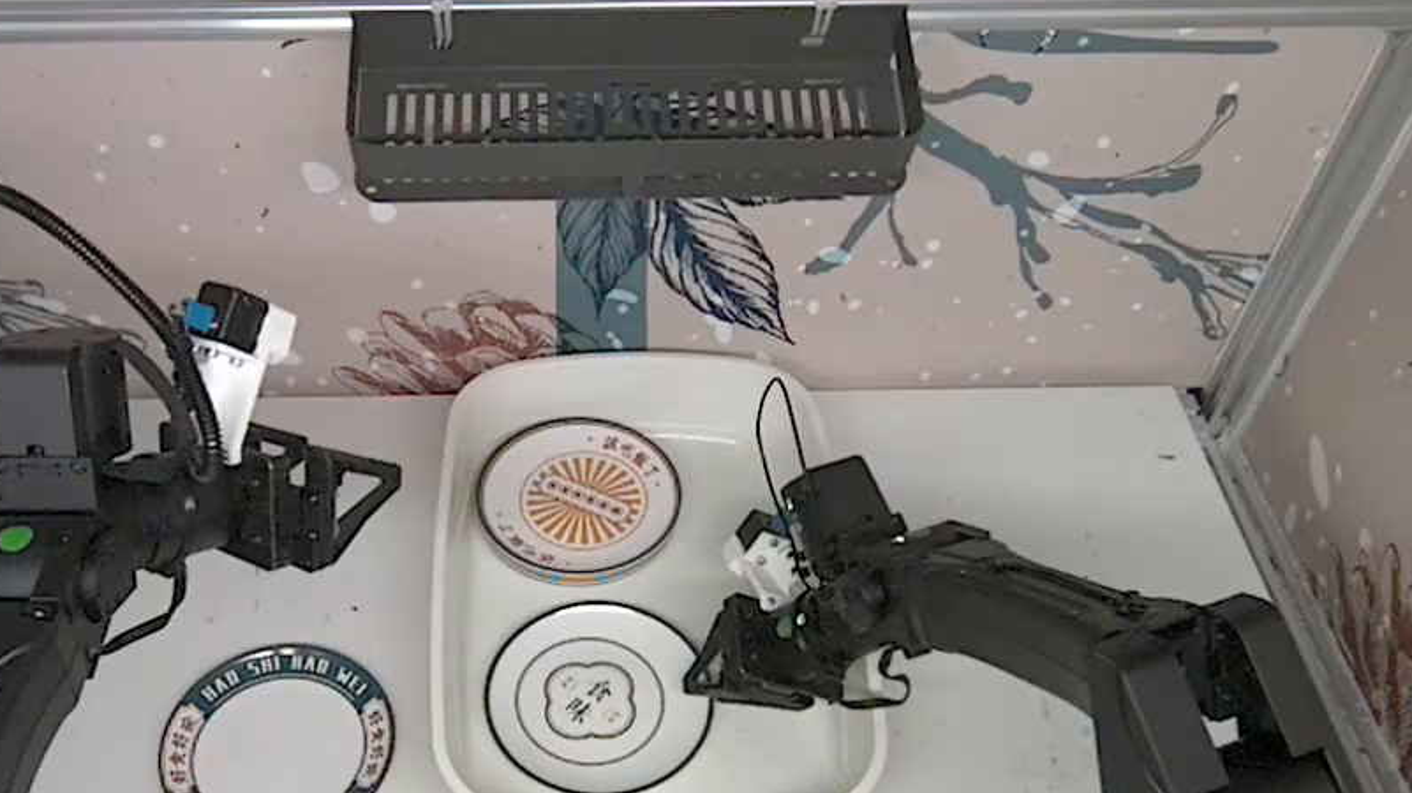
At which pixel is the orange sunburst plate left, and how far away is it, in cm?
(563, 497), 113.3 cm
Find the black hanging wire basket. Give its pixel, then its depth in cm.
(443, 103), 95.6 cm
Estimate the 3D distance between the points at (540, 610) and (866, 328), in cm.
43.7
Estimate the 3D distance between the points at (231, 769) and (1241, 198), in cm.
95.8
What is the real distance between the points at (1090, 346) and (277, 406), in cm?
78.8
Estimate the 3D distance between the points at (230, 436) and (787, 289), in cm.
65.5
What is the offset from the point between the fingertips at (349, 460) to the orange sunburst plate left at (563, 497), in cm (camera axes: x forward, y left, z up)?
34.9, -13.4, -1.7
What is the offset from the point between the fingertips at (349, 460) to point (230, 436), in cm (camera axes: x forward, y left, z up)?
-8.4, 5.3, 1.0
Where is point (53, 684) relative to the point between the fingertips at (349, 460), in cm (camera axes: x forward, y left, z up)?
-24.4, 8.7, -10.5
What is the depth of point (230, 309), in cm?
67.4
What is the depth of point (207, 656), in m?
1.071
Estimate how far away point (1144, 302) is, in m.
1.198
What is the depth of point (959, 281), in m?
1.177
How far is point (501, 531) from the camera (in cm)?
109.8
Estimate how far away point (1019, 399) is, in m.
1.235
